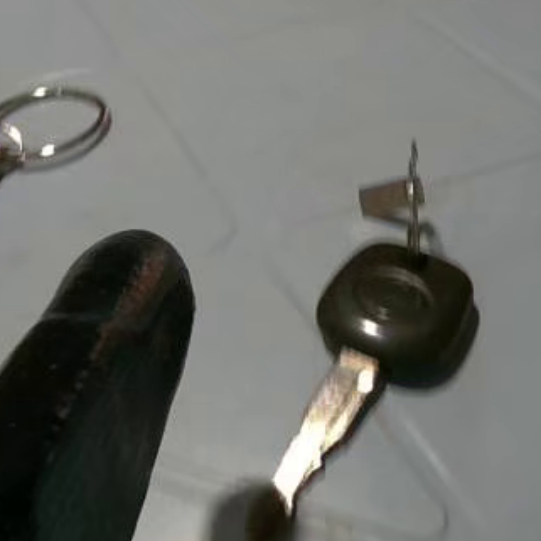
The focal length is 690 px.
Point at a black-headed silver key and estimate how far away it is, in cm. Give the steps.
Location: (398, 319)
Opposite edges: (317, 315), (455, 369)
Apparent size = sqrt((455 - 317)^2 + (369 - 315)^2) = 148 px
Real size ≈ 3.4 cm
Depth = focal length * real size / apparent size = 690 * 3.4 / 148 = 15.9 cm
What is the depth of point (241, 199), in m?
0.200
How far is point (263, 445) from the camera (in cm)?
14.6
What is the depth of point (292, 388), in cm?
15.6
